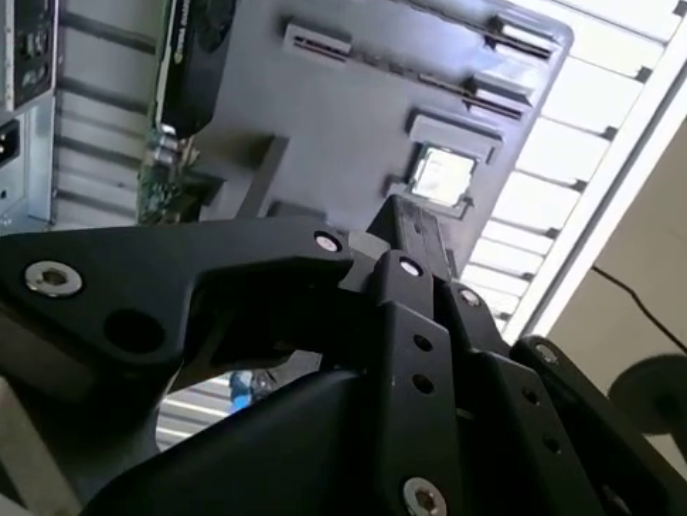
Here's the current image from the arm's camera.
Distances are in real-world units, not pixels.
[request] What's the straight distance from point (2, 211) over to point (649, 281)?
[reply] 139.9 cm
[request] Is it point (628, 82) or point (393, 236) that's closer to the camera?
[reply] Point (393, 236) is closer.
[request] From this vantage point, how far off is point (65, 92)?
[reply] Approximately 35.3 cm.
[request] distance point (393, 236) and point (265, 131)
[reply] Around 22.8 cm, point to point.
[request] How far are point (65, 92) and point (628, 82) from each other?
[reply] Best guess: 34.5 cm.
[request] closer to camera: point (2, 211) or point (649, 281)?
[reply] Point (2, 211) is closer.
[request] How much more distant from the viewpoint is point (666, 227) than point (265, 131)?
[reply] It's 91.8 cm deeper.
